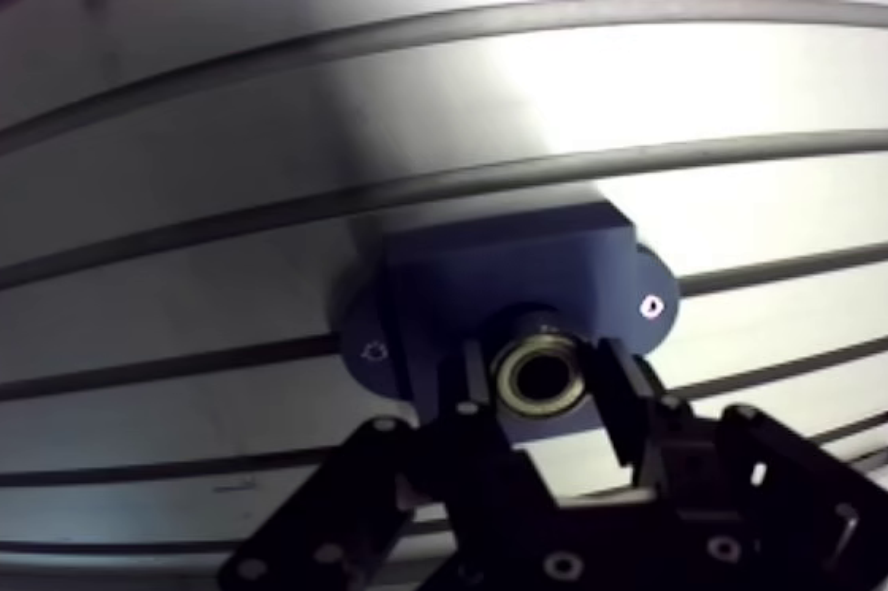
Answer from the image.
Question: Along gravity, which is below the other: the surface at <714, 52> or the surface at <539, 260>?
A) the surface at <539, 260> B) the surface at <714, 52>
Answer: B

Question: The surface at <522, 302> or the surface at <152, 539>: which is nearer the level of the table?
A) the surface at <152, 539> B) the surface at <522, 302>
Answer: A

